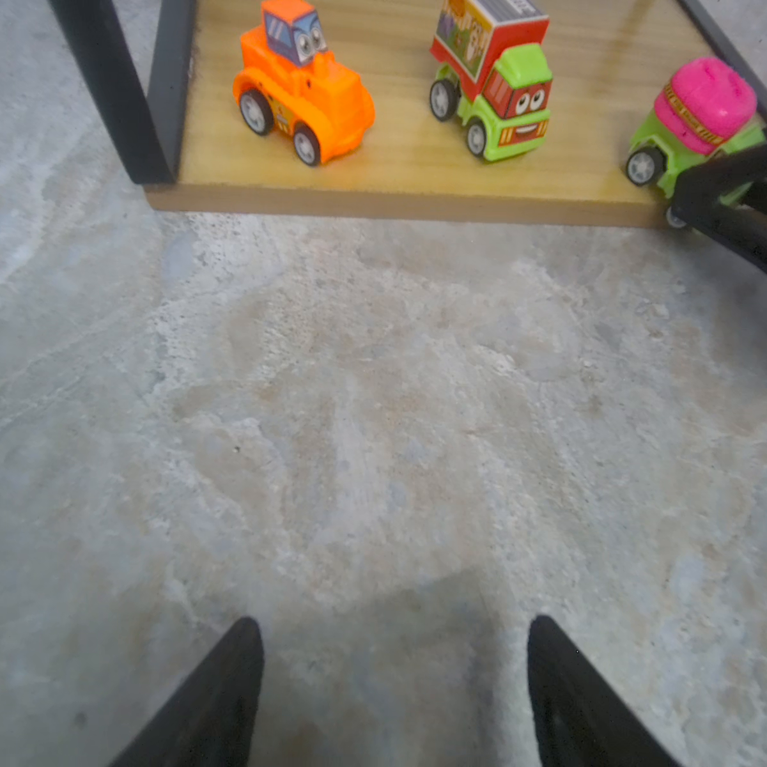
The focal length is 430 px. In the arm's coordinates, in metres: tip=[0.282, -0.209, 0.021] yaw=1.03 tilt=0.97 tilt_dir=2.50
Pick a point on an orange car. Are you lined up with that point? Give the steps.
Orange car: pixel (296, 91)
Where the gripper would land if lowered vertically: (384, 641)
Error right in the picture ≈ -0.033 m
Error up in the picture ≈ 0.145 m
Picture right, in the arm's axes = (cos(yaw), sin(yaw)) = (cos(1.03), sin(1.03)) = (0.515, 0.857)
Picture up, in the arm's axes = (-sin(yaw), cos(yaw)) = (-0.857, 0.515)
Move = error right · picture right + error up · picture up = -0.033 · (0.515, 0.857) + 0.145 · (-0.857, 0.515) = (-0.141, 0.046) m
Goal = tip + move = (0.282, -0.209) + (-0.141, 0.046) = (0.141, -0.163) m
Length of the move = √((-0.141)² + 0.046²) = 0.148 m
Lined up (within 0.02 m)? 0.148 ≥ 0.02, so no
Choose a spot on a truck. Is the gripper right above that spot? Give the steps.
Truck: pixel (491, 84)
Where the gripper would land if lowered vertically: (384, 641)
Error right in the picture ≈ 0.033 m
Error up in the picture ≈ 0.159 m
Picture right, in the arm's axes = (cos(yaw), sin(yaw)) = (cos(1.03), sin(1.03)) = (0.515, 0.857)
Picture up, in the arm's axes = (-sin(yaw), cos(yaw)) = (-0.857, 0.515)
Move = error right · picture right + error up · picture up = 0.033 · (0.515, 0.857) + 0.159 · (-0.857, 0.515) = (-0.119, 0.110) m
Goal = tip + move = (0.282, -0.209) + (-0.119, 0.110) = (0.163, -0.099) m
Length of the move = √((-0.119)² + 0.110²) = 0.162 m
Lined up (within 0.02 m)? 0.162 ≥ 0.02, so no
